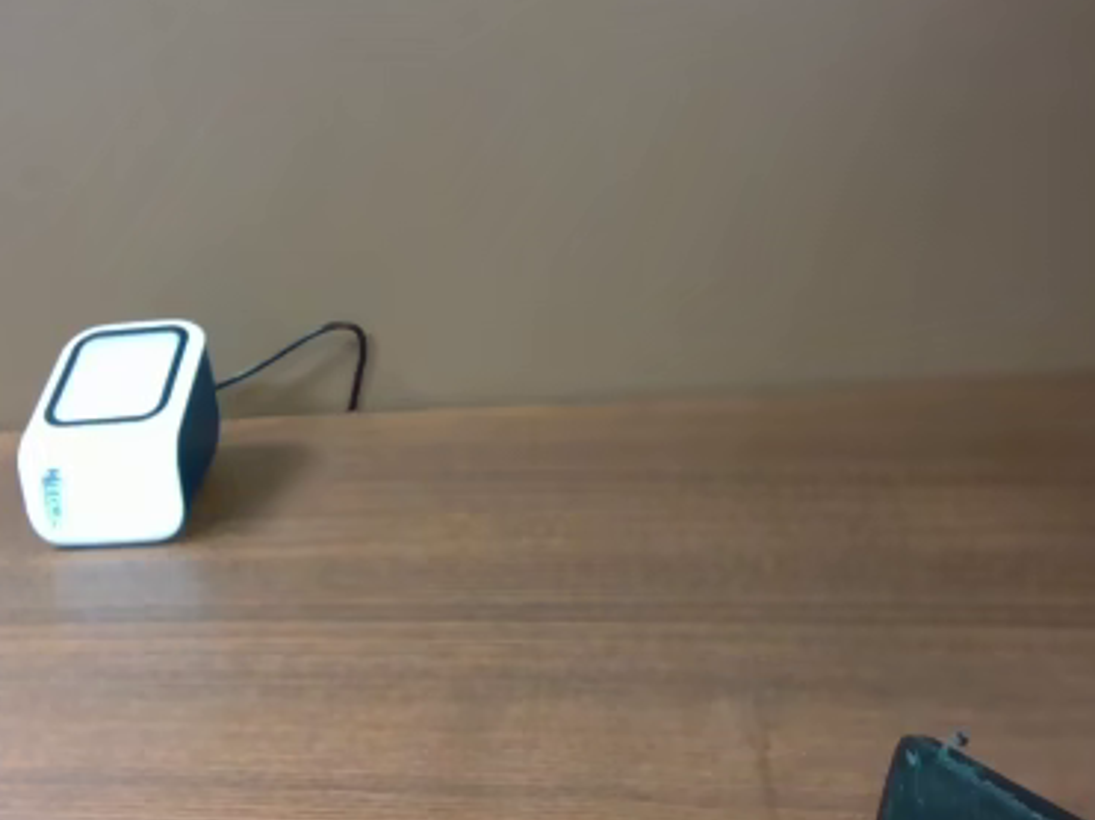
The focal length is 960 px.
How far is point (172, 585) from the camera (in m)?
0.473
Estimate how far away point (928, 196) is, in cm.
54.5
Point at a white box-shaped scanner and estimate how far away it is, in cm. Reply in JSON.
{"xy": [122, 426], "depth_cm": 50.4}
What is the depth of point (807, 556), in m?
0.436
